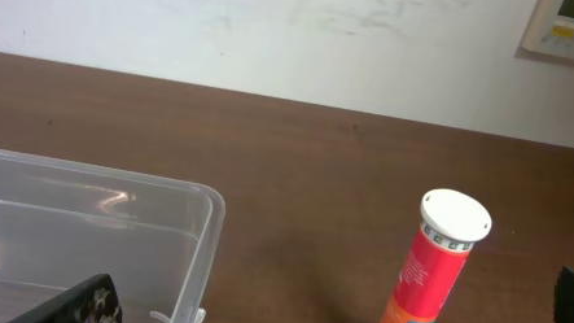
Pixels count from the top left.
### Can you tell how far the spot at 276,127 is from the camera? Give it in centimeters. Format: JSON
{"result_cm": 54.7}

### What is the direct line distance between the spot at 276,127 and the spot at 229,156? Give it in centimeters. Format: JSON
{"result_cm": 9.8}

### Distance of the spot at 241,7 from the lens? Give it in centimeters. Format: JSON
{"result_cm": 56.3}

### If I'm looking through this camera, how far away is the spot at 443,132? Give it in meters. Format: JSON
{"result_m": 0.627}

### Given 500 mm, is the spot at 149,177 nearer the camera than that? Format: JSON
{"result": true}

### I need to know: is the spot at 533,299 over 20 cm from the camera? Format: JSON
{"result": true}

